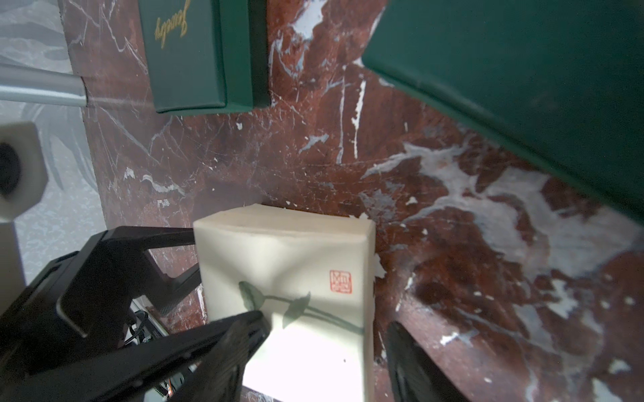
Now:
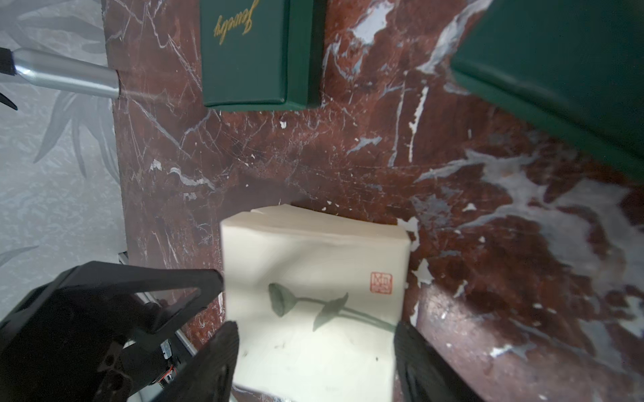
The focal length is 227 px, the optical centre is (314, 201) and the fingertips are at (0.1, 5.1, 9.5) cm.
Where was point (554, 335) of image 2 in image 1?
[493, 321]
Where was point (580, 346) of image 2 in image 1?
[516, 330]
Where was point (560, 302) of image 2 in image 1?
[496, 289]
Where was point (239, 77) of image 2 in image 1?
[183, 82]
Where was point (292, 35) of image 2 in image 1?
[227, 36]
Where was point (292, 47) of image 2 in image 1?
[229, 48]
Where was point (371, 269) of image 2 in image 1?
[330, 267]
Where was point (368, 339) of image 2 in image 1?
[334, 340]
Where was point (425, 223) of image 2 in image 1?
[374, 218]
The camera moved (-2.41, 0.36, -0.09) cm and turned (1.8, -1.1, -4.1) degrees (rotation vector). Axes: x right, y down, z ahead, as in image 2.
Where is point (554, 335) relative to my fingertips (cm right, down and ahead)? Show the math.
Match in image 1: (493, 321)
Lens distortion: small
Corrected for the turn = (493, 321) rotated by (-1.8, 1.1, 4.1) degrees = (494, 345)
Parallax in x = 494 − 554 = -60 px
Pixels from centre = 494 − 314 = 180 px
Depth = (focal length × move right − pixels from centre × move ahead) / parallax = (227 × (-2.41) − 180 × (-0.09)) / (-60) = (-547.07 − (-16.2)) / (-60) = -530.87 / (-60) = 8.8 cm
Right of the camera ≈ 9.3 cm
Down from the camera ≈ 4.9 cm
Offset = (right, down, depth) − fingertips = (9.3, 4.9, 8.8) − (0.1, 5.1, 9.5) = (9.2, -0.2, -0.7) cm
Between the fingers? no
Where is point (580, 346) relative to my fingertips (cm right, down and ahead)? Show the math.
Match in image 1: (516, 330)
Lens distortion: small
Corrected for the turn = (516, 330) rotated by (-1.8, 1.1, 4.1) degrees = (518, 357)
Parallax in x = 518 − 580 = -62 px
Pixels from centre = 518 − 314 = 204 px
Depth = (focal length × move right − pixels from centre × move ahead) / parallax = (227 × (-2.41) − 204 × (-0.09)) / (-62) = (-547.07 − (-18.36)) / (-62) = -528.71 / (-62) = 8.5 cm
Right of the camera ≈ 10.1 cm
Down from the camera ≈ 5.1 cm
Offset = (right, down, depth) − fingertips = (10.1, 5.1, 8.5) − (0.1, 5.1, 9.5) = (10.0, 0.0, -1.0) cm
Between the fingers? no
